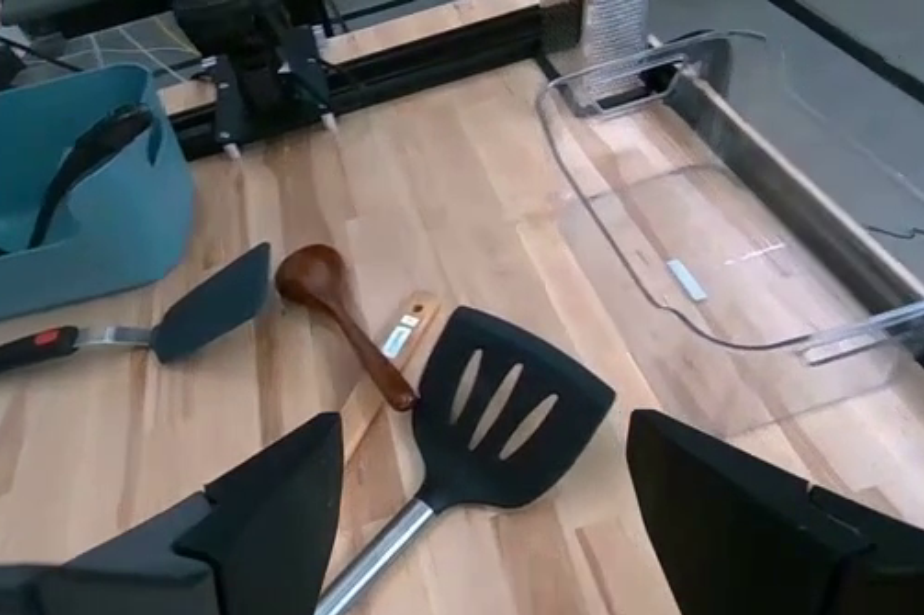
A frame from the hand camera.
### does the gripper need to shift right to line up with the slotted turner at column 502, row 410
Yes.

### How far should the end effector advance along its axis to be level with the slotted turner at column 502, row 410 in m? Tell me briefly.
Approx. 0.240 m.

